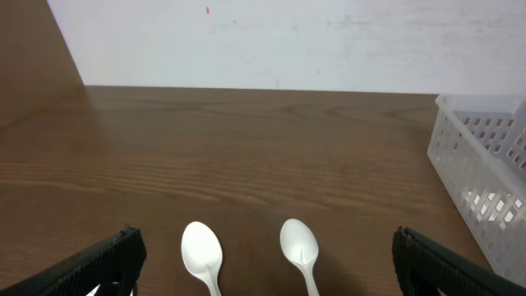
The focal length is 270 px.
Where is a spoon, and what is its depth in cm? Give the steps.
Location: (201, 251)
Edge pixels: (182, 259), (222, 259)
Size in the image = 222 - 182 = 40 px
Real size ≈ 3.9 cm
Depth = focal length * real size / size in the image = 270 * 3.9 / 40 = 26.3 cm
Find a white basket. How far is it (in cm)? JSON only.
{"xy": [477, 145], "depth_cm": 26.7}
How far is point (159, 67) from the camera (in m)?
0.611
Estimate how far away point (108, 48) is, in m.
0.599
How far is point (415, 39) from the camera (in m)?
0.505
